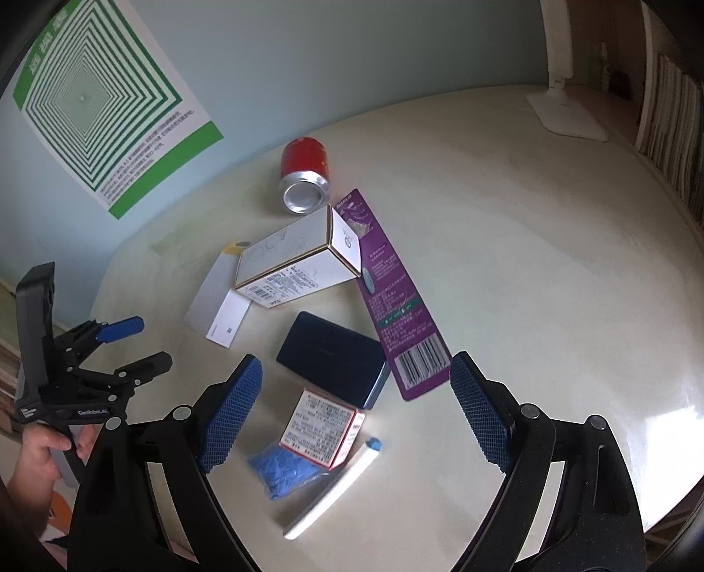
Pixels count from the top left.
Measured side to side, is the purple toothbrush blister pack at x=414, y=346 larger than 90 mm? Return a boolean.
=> False
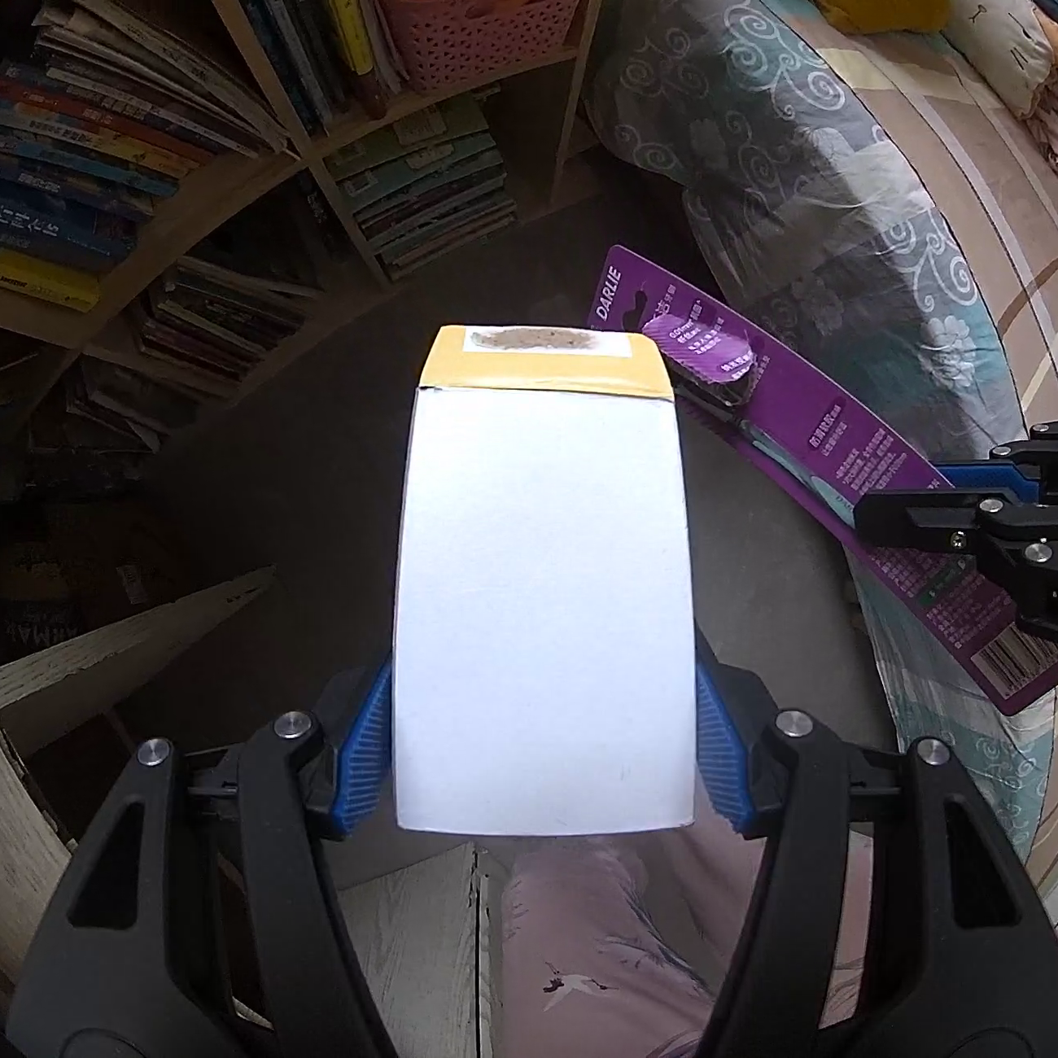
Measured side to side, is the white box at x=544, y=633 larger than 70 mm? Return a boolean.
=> False
